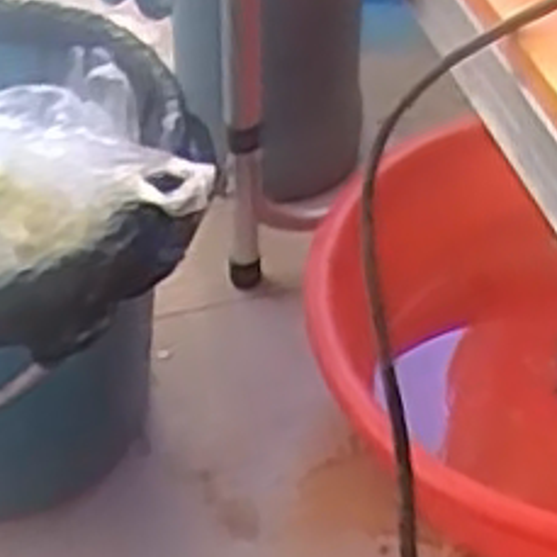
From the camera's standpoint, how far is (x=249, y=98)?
0.880m

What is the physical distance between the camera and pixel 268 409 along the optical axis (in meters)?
1.017

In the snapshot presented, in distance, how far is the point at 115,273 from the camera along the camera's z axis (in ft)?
2.430

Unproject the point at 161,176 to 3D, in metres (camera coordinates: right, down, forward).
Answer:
(-0.065, -0.057, 0.751)

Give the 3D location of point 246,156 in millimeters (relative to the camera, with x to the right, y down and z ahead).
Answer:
(-22, -85, 950)

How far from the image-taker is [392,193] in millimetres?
971

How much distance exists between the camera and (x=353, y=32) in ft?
3.536

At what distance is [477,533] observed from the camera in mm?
757

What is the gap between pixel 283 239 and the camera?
1.010m

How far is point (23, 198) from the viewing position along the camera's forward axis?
2.640ft

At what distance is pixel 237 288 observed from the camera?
1.031 meters

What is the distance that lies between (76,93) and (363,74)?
32.7cm

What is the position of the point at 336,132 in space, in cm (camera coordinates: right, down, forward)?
(4.7, -11.8, 109.0)
